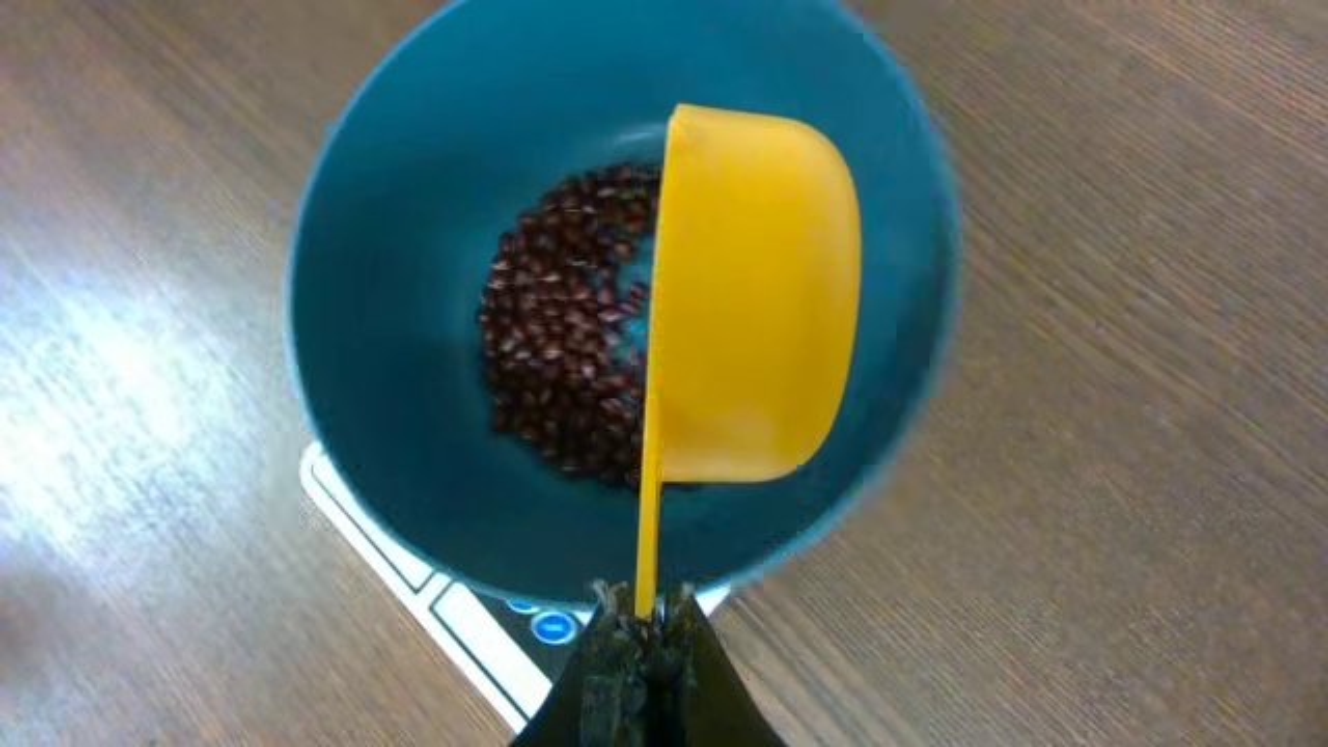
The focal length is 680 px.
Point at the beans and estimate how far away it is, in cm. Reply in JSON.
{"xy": [552, 330], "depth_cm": 22.4}
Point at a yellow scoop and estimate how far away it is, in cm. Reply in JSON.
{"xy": [758, 291], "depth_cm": 9.9}
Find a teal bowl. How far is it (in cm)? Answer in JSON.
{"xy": [366, 229], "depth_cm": 19.7}
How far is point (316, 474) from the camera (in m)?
0.261
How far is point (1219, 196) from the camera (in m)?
0.237
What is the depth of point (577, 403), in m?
0.218
